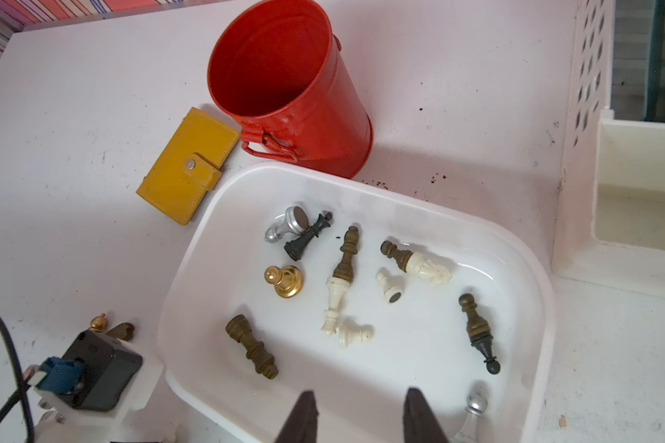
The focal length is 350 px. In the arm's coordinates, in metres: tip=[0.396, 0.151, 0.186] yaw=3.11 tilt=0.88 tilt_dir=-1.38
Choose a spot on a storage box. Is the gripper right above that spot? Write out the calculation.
Storage box: at (420, 355)
Going straight down, the gripper lands at: (425, 378)
Offset right in the picture ≈ -0.002 m
Offset up in the picture ≈ 0.014 m
Picture right, in the arm's axes = (cos(yaw), sin(yaw)) = (cos(3.11), sin(3.11)) = (-1.000, 0.032)
Picture up, in the arm's axes = (-sin(yaw), cos(yaw)) = (-0.032, -1.000)
Move = offset right × picture right + offset up × picture up = -0.002 × (-1.000, 0.032) + 0.014 × (-0.032, -1.000) = (0.002, -0.014) m
Target = tip + move = (0.396, 0.151) + (0.002, -0.014) = (0.398, 0.137) m
Length of the move = √(0.002² + (-0.014)²) = 0.014 m
Lined up (within 0.02 m)? 0.014 < 0.02, so yes
